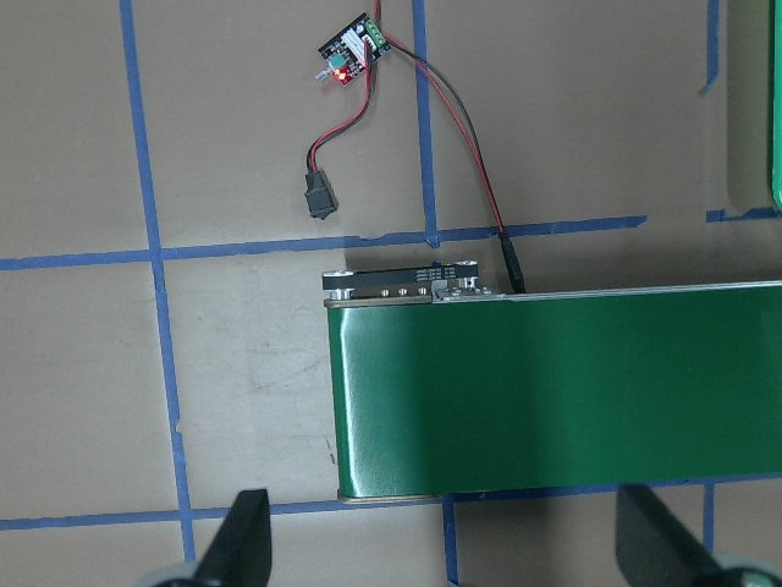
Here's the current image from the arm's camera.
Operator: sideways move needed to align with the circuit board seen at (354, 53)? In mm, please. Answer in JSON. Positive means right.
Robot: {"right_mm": -47}
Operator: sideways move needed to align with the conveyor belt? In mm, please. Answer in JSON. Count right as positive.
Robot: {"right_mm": 105}
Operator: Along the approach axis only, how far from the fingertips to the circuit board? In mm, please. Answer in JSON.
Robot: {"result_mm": 332}
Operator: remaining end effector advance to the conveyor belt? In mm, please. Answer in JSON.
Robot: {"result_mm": 268}
